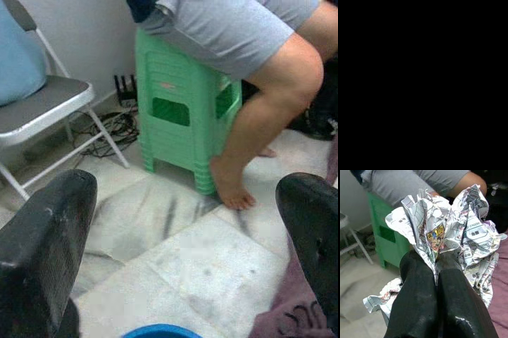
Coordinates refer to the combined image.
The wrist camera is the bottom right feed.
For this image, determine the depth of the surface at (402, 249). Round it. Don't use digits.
Ninety-three centimetres.
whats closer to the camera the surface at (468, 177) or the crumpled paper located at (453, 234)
The crumpled paper located at (453, 234).
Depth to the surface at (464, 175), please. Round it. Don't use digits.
Seventy-seven centimetres.
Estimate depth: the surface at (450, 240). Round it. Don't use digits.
Ten centimetres.
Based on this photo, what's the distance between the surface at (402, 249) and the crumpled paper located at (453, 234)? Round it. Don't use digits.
Eighty-four centimetres.
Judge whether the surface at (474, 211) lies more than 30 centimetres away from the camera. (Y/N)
N.
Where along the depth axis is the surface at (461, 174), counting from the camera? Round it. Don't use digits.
Seventy-seven centimetres.
